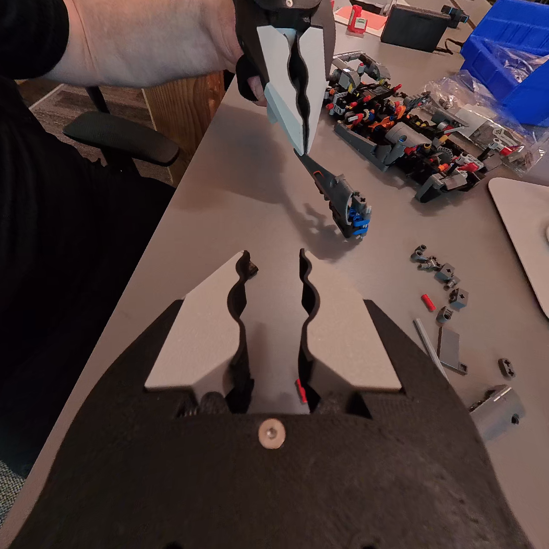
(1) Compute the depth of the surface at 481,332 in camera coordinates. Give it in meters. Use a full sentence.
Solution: From where the picture was taken, the surface at 481,332 is about 0.209 meters away.
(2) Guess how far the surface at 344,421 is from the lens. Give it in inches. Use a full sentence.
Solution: Along the camera's viewing axis, the surface at 344,421 is 2.0 inches out.
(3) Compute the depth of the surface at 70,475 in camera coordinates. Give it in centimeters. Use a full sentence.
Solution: Relative to the camera, the surface at 70,475 sits at a depth of 4.6 centimeters.
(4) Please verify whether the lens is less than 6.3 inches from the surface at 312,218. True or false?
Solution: false
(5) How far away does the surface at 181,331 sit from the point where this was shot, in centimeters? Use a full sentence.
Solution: In this image, the depth of the surface at 181,331 is roughly 7.8 centimeters.
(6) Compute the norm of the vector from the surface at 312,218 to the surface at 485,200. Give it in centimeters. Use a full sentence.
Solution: Going straight from the surface at 312,218 to the surface at 485,200 covers 24.1 centimeters.
